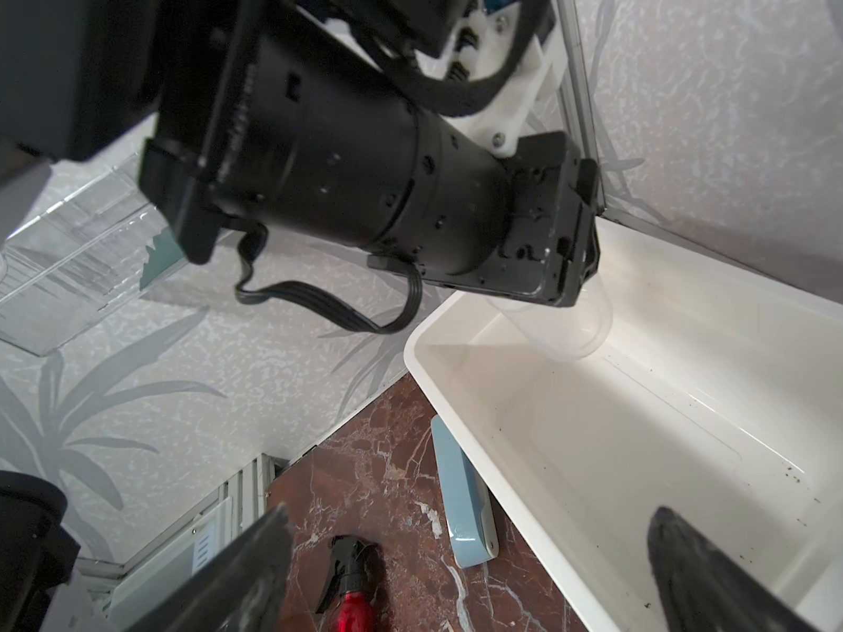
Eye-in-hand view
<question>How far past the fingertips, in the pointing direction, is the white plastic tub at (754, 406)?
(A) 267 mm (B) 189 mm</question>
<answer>B</answer>
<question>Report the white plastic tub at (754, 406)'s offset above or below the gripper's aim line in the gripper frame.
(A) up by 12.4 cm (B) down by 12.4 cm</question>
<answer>B</answer>
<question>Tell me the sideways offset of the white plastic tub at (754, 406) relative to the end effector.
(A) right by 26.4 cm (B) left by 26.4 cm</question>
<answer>A</answer>
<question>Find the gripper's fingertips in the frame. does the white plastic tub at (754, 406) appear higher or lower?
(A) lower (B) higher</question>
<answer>B</answer>
